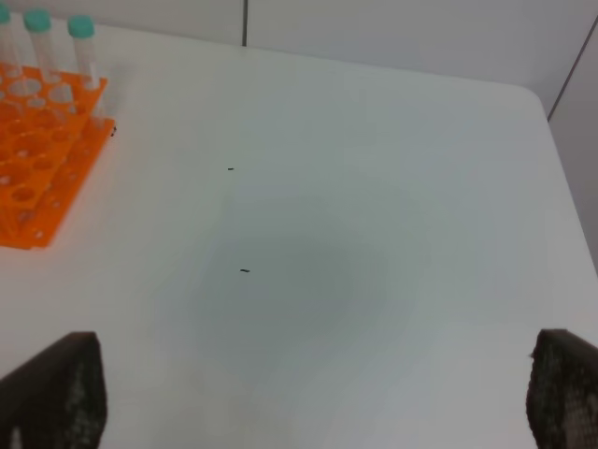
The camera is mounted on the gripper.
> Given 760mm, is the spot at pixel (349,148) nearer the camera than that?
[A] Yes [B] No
[A]
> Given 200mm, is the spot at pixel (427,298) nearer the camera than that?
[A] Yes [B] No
[B]
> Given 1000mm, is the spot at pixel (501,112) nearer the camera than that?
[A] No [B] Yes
[B]
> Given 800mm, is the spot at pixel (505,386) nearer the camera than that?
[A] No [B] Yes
[B]
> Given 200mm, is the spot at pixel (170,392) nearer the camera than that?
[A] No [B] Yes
[A]
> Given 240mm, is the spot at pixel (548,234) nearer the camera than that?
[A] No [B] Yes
[A]
